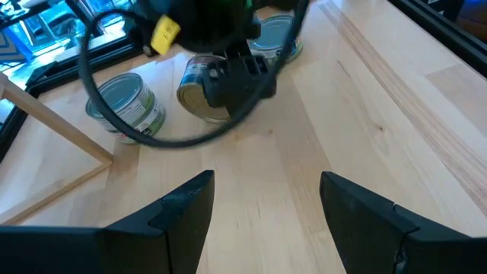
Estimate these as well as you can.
> Can you tell how far the yellow tag at pixel (165, 32) is from the camera?
A: 8.7 centimetres
B: 13.0 centimetres
C: 29.4 centimetres
D: 19.6 centimetres
D: 19.6 centimetres
> lateral offset of the yellow tag at pixel (165, 32) from the gripper fingers?
A: 7.5 centimetres to the right
B: 7.5 centimetres to the left
B: 7.5 centimetres to the left
> To get the yellow tag at pixel (165, 32) straight ahead of the gripper, up or down in its camera view?
A: up
B: down
A: up
